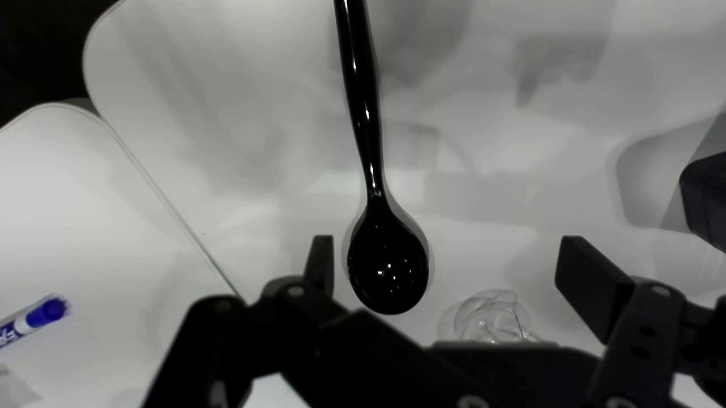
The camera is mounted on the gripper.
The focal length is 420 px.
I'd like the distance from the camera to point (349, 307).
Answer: 333 millimeters.
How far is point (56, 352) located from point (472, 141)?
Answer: 400 millimeters.
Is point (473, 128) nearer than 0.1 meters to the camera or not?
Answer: No.
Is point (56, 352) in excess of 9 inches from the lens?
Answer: Yes.
